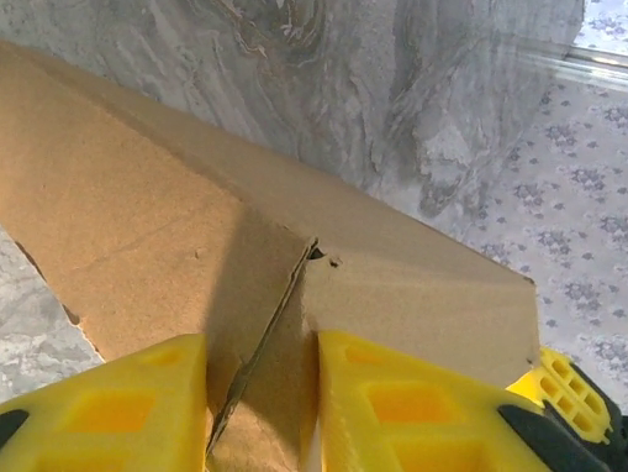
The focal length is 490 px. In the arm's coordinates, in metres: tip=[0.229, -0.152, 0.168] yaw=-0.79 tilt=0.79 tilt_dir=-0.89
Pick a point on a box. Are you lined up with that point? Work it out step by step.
Box: at (132, 214)
Where the gripper would land if it went straight down: (252, 355)
Gap right in the image ≈ 0.003 m
Gap up in the image ≈ 0.009 m
Image right, in the arm's axes = (cos(yaw), sin(yaw)) = (cos(-0.79), sin(-0.79)) = (0.704, -0.710)
Image up, in the arm's axes = (-sin(yaw), cos(yaw)) = (0.710, 0.704)
Move = gap right · image right + gap up · image up = 0.003 · (0.704, -0.710) + 0.009 · (0.710, 0.704) = (0.009, 0.004) m
Target = tip + move = (0.229, -0.152) + (0.009, 0.004) = (0.238, -0.148) m
Distance to move = √(0.009² + 0.004²) = 0.010 m
Lined up (within 0.02 m)? 0.010 < 0.02, so yes
